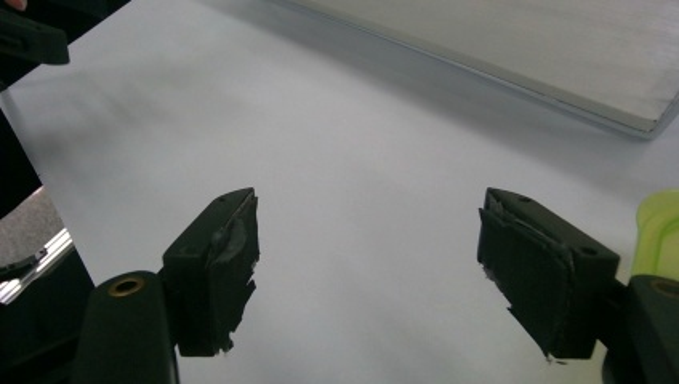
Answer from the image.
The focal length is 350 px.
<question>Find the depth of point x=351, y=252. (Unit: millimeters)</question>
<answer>220 mm or so.</answer>
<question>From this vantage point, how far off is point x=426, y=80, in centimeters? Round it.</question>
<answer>Close to 27 cm.</answer>
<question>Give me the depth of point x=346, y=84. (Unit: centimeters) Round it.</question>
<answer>The depth is 29 cm.</answer>
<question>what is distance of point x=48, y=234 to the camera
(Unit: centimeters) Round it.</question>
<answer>129 cm from the camera.</answer>
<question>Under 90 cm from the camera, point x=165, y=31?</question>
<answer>Yes</answer>
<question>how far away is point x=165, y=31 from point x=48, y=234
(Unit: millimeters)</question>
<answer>Just about 1300 mm.</answer>
